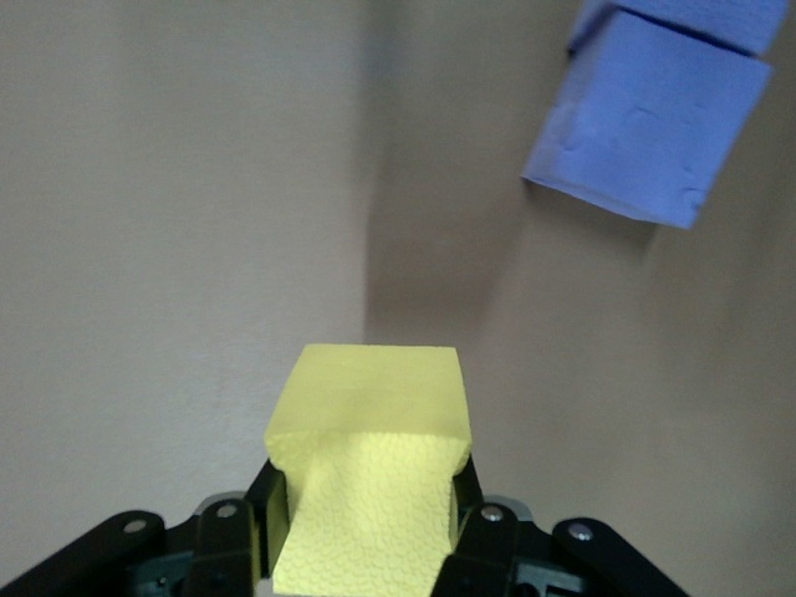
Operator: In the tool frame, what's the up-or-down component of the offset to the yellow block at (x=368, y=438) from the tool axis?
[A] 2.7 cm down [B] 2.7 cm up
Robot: [B] 2.7 cm up
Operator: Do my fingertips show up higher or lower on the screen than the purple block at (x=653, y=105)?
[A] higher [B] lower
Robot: [B] lower
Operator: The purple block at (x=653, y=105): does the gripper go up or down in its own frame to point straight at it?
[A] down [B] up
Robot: [B] up
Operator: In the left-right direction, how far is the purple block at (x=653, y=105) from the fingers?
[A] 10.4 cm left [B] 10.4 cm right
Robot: [B] 10.4 cm right
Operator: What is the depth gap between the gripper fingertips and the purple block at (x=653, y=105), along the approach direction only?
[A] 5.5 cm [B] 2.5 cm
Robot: [B] 2.5 cm
